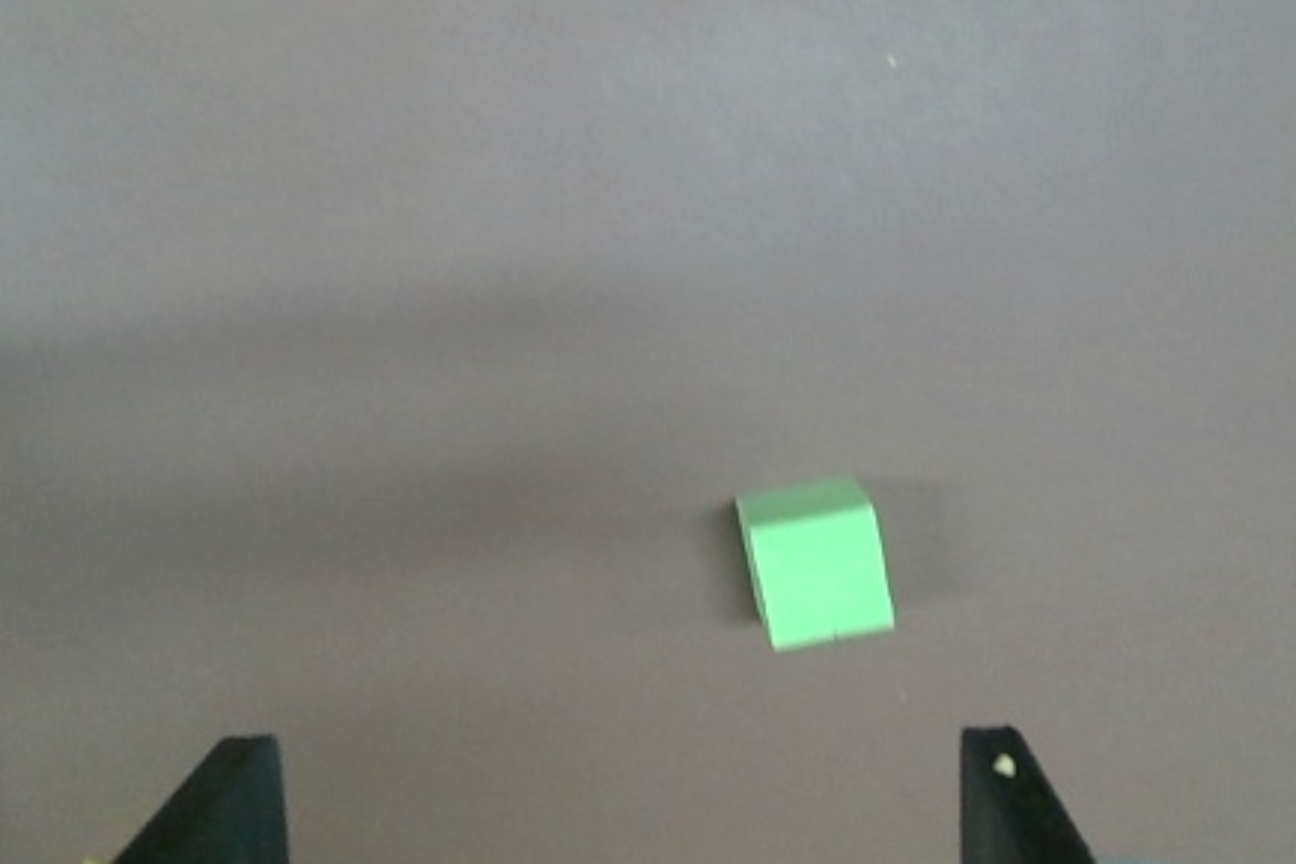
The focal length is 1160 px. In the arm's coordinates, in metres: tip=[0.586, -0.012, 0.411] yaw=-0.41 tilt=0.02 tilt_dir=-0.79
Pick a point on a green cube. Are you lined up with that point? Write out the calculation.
Green cube: at (817, 558)
Going straight down, the gripper lands at: (656, 344)
Offset right in the image ≈ 0.074 m
Offset up in the image ≈ -0.094 m
Image right, in the arm's axes = (cos(yaw), sin(yaw)) = (cos(-0.41), sin(-0.41)) = (0.917, -0.399)
Image up, in the arm's axes = (-sin(yaw), cos(yaw)) = (0.399, 0.917)
Move = offset right × image right + offset up × image up = 0.074 × (0.917, -0.399) + (-0.094) × (0.399, 0.917) = (0.030, -0.116) m
Goal = tip + move = (0.586, -0.012) + (0.030, -0.116) = (0.616, -0.128) m
Distance to move = √(0.030² + (-0.116)²) = 0.120 m
Lined up (within 0.02 m)? 0.120 ≥ 0.02, so no
